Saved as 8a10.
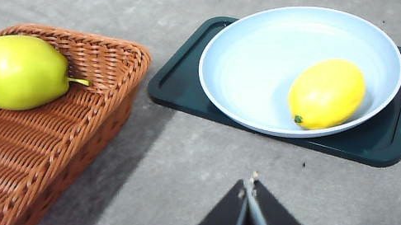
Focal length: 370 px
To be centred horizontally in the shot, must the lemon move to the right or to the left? Left.
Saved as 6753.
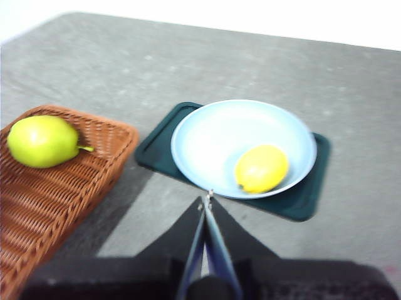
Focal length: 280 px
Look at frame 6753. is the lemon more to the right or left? Right.
